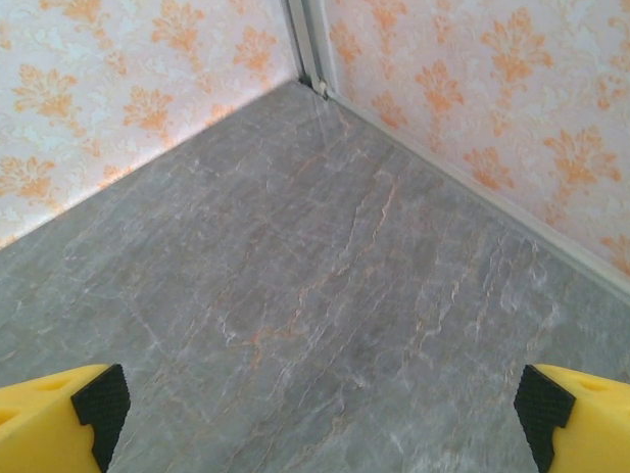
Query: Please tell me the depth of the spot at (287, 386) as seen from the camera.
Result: 26.9 centimeters
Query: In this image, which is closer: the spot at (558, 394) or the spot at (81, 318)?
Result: the spot at (558, 394)
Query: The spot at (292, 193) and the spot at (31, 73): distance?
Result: 26.1 centimeters
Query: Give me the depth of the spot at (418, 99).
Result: 39.9 centimeters
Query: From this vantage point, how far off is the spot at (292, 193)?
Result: 37.5 centimeters
